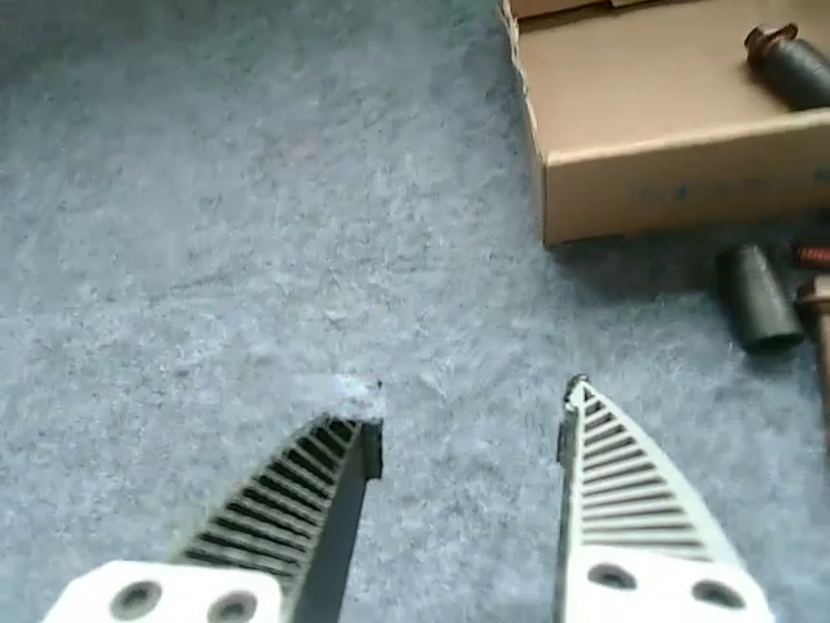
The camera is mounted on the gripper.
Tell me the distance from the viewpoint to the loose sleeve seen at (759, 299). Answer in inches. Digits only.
7.4
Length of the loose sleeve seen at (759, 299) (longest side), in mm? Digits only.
37
